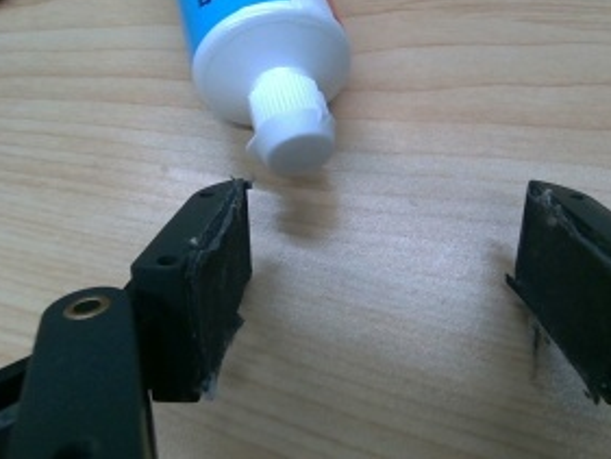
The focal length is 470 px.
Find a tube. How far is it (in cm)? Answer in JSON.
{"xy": [248, 11], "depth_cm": 9.6}
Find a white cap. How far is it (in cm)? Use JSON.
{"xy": [288, 127], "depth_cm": 9.4}
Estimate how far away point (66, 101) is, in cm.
13.5
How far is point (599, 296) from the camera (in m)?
0.069
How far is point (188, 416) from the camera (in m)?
0.096
